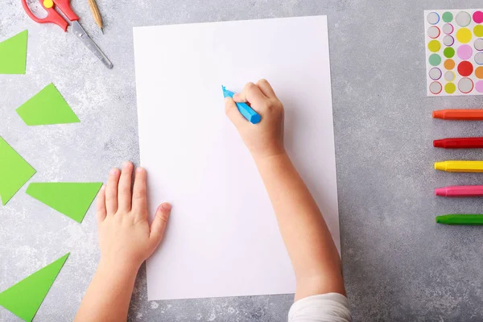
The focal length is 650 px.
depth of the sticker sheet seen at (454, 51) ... 28 inches
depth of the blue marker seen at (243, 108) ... 27 inches
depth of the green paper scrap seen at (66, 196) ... 28 inches
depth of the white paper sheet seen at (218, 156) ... 28 inches
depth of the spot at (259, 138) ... 27 inches
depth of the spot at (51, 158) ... 28 inches
